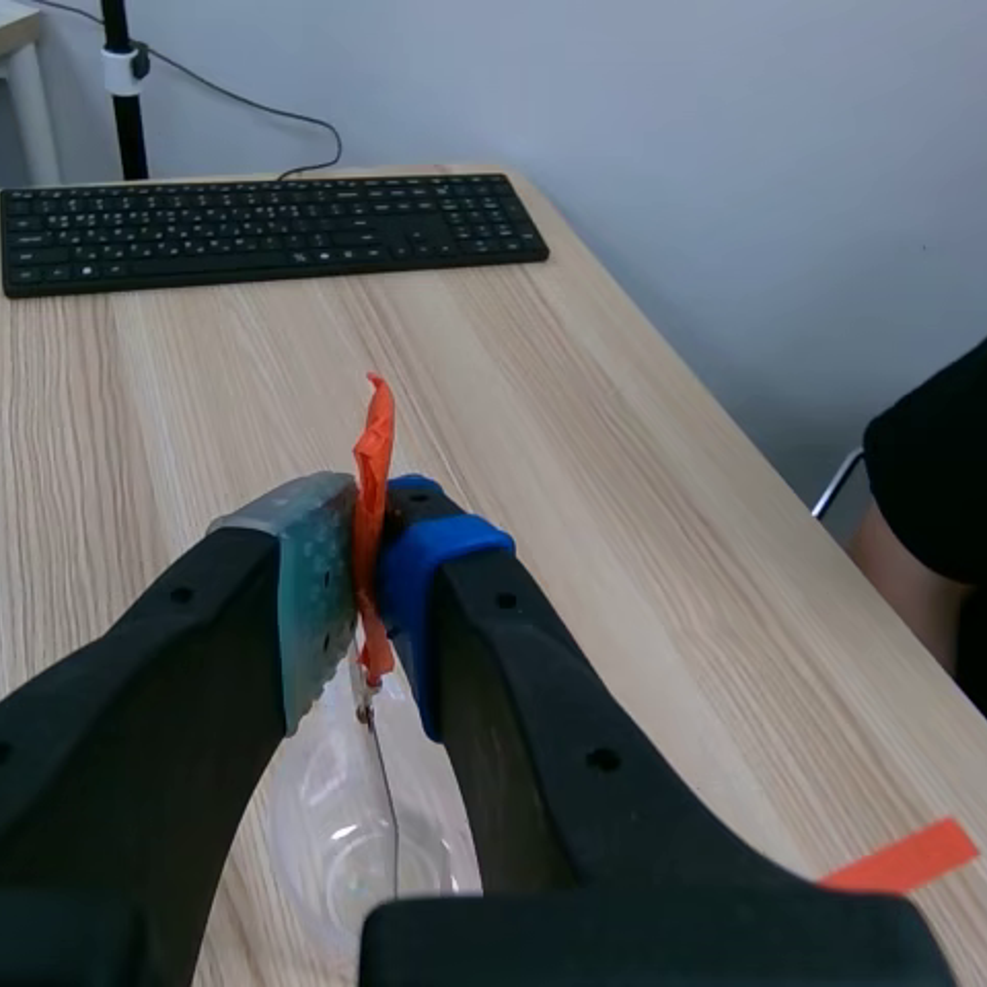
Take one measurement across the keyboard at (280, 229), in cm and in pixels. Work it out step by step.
Physical size: about 42.0 cm
Edge pixels: (2, 244), (530, 216)
Size in the image = sqrt((530 - 2)^2 + (244 - 216)^2) = 529 px
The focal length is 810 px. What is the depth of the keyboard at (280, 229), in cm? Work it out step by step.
Depth = focal length * physical size / size in the image = 810 * 42.0 / 529 = 64.3 cm
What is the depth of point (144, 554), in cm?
44.0
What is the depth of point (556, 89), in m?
0.733
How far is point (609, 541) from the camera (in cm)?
49.9
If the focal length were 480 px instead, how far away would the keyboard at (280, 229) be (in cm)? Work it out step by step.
Depth = focal length * physical size / size in the image = 480 * 42.0 / 529 = 38.1 cm
